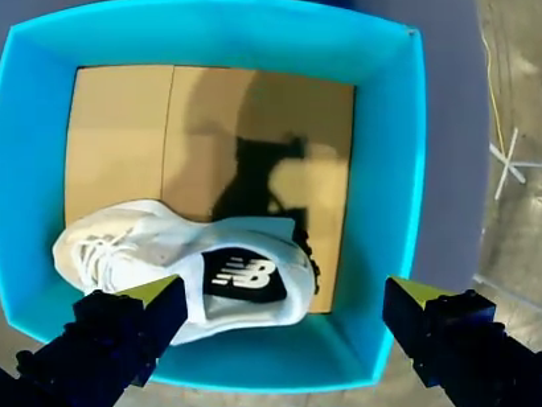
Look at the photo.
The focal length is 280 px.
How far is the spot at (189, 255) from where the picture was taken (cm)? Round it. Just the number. 20
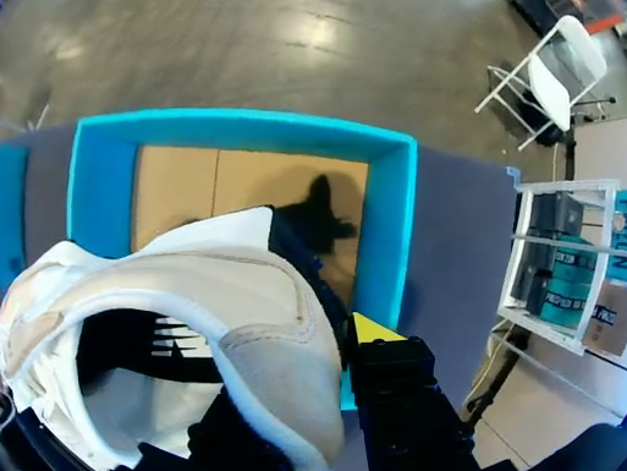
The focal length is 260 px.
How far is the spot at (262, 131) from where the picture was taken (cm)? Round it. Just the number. 24
